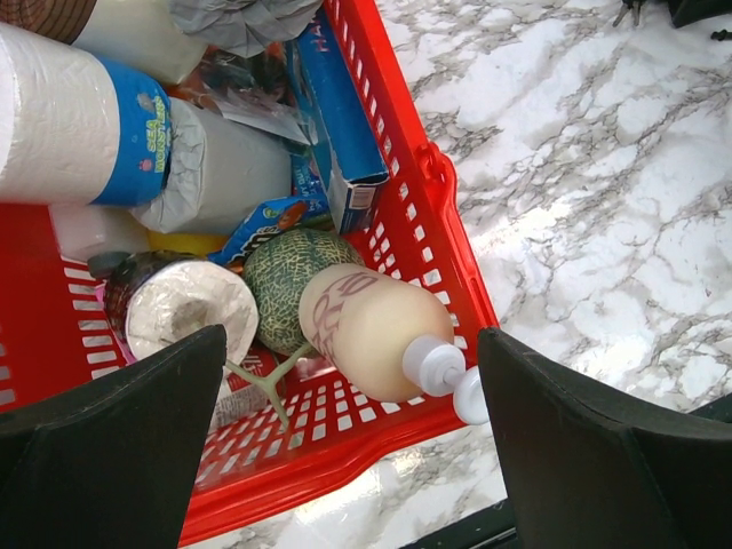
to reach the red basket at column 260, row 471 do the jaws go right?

No

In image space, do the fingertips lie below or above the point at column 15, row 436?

Above

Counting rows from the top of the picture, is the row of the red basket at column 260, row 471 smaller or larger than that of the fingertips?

Larger

